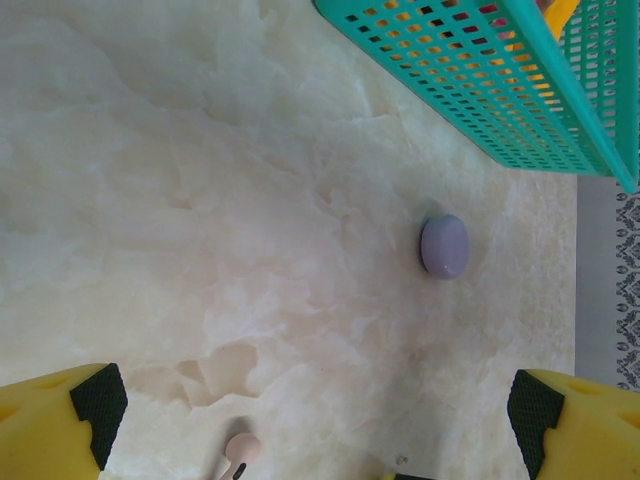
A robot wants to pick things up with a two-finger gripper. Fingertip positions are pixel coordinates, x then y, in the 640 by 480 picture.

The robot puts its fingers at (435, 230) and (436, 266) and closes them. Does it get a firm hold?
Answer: No

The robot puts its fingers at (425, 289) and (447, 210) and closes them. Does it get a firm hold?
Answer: Yes

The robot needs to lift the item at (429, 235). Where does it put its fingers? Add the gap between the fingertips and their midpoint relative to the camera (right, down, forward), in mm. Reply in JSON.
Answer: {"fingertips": [[434, 203], [437, 294]], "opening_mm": 69, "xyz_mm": [93, 4, 298]}

